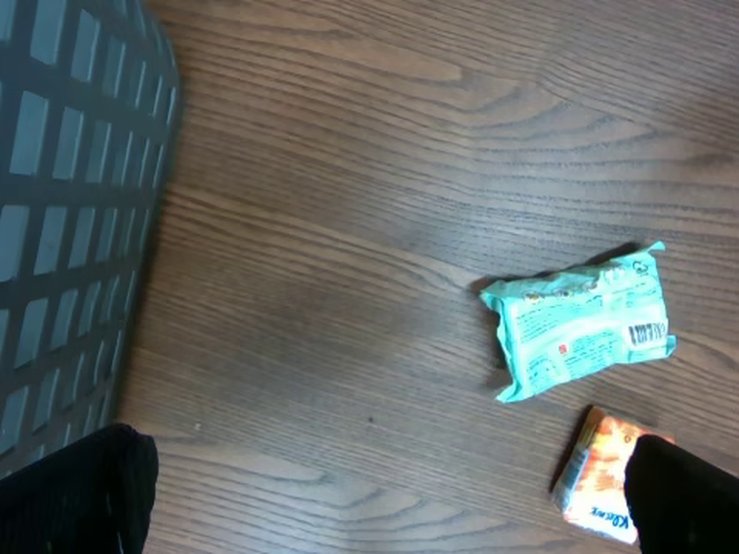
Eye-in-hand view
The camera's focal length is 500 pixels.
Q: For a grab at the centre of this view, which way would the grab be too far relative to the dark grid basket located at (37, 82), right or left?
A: Right.
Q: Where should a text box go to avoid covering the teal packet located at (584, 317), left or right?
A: Left.
